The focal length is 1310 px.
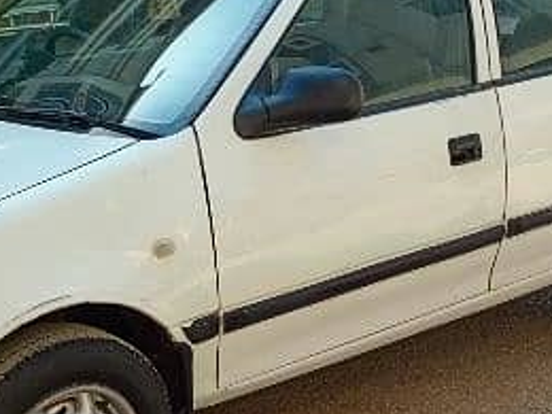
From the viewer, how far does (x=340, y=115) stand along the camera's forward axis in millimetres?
3401

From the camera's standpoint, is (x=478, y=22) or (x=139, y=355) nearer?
(x=139, y=355)

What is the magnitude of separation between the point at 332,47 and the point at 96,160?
35.1 inches

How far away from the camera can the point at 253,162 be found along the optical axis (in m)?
3.33

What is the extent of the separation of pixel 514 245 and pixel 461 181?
39 cm

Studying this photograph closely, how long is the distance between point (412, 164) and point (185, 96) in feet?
2.47

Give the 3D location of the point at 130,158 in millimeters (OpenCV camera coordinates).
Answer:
(-348, -117, 3132)

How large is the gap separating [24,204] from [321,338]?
3.46 feet

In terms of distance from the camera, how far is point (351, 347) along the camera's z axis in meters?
3.75

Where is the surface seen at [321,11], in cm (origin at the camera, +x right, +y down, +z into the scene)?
(13, -55, 367)

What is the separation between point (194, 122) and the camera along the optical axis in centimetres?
326

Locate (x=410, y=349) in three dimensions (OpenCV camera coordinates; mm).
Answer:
(492, 519, 4781)

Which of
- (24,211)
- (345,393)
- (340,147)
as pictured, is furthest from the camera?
(345,393)

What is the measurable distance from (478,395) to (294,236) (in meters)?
1.29

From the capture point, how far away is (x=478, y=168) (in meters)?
3.95

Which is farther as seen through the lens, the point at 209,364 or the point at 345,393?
the point at 345,393

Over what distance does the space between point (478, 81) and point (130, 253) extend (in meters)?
1.42

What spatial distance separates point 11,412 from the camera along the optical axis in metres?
2.91

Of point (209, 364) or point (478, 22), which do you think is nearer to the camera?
point (209, 364)

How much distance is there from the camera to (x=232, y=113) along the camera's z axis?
3317 millimetres

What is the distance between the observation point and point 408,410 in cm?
426

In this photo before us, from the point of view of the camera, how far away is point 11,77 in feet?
12.1

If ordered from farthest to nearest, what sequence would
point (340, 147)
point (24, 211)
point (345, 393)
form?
point (345, 393), point (340, 147), point (24, 211)
